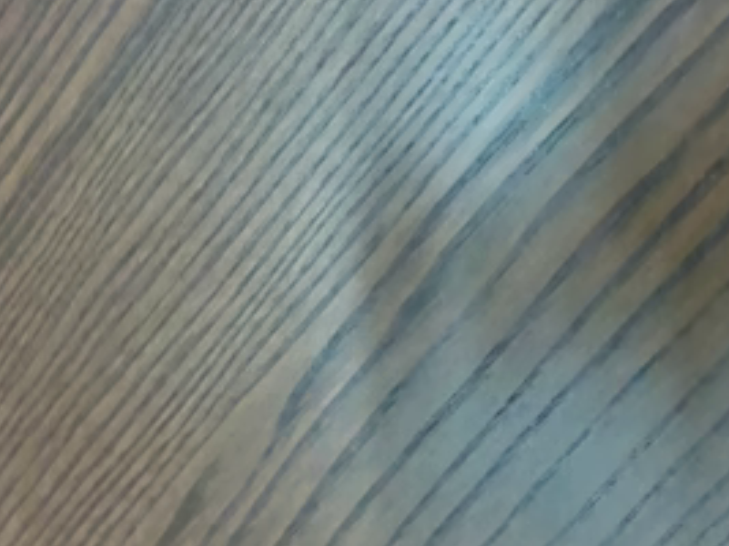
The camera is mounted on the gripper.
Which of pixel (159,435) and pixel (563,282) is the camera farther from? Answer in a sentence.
That's pixel (159,435).
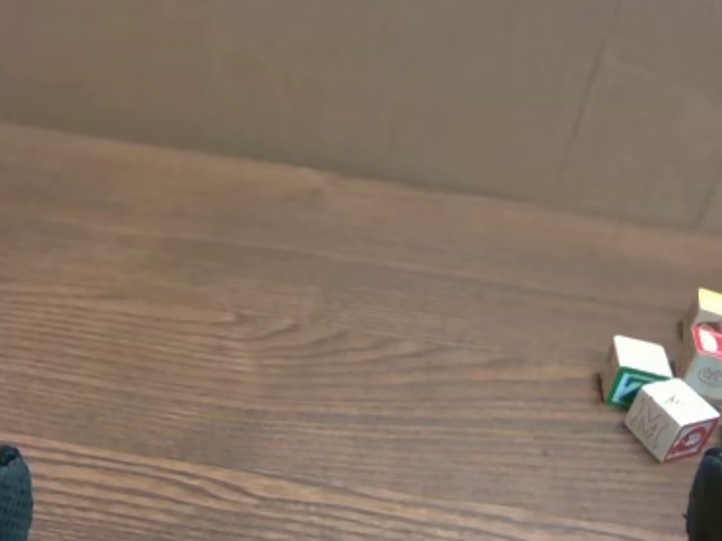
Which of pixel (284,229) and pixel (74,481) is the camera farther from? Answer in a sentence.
That's pixel (284,229).
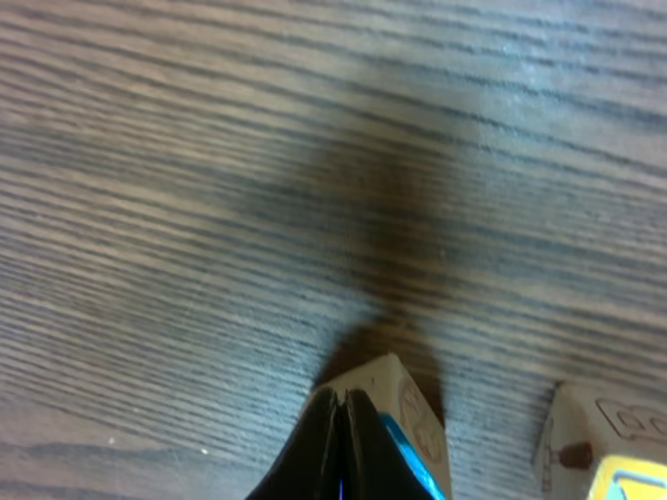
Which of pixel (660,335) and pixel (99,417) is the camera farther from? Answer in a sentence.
That's pixel (99,417).
